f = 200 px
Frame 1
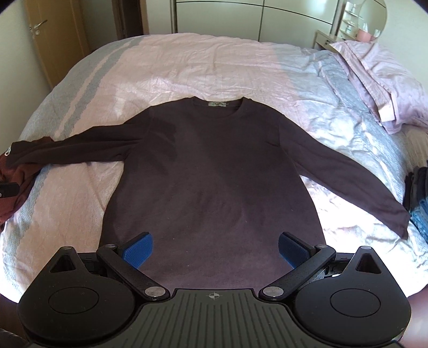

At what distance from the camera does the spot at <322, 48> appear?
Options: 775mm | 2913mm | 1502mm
1502mm
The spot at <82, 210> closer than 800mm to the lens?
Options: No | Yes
Yes
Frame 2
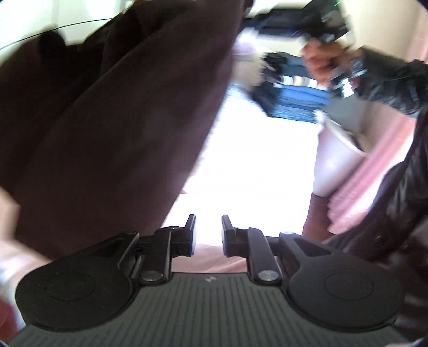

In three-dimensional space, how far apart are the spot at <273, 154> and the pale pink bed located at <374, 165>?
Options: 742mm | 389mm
742mm
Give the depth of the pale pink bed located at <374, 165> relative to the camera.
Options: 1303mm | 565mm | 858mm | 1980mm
858mm
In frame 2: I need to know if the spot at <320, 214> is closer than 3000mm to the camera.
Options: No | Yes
Yes
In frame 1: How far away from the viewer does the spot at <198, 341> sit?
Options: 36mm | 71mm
36mm
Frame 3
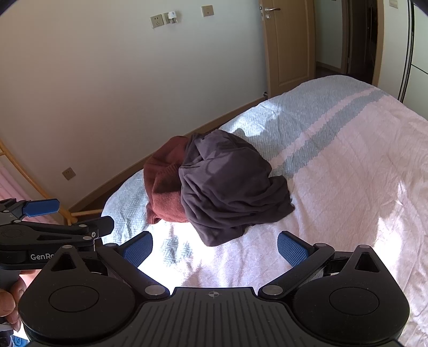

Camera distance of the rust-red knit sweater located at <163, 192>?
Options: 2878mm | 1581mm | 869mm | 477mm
477mm
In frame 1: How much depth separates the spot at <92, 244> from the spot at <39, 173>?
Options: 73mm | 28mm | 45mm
73mm
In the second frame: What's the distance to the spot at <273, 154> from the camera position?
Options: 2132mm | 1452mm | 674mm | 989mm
674mm
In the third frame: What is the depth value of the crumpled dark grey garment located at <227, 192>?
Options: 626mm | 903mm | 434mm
434mm
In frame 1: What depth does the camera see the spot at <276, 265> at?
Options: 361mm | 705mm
361mm
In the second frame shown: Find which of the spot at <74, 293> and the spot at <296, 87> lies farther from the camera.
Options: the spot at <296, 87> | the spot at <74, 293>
the spot at <296, 87>
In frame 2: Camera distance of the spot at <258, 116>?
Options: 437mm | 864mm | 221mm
864mm
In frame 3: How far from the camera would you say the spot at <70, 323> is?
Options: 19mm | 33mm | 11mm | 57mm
33mm
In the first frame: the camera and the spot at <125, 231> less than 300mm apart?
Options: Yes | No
No
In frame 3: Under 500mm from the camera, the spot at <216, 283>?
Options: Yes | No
Yes
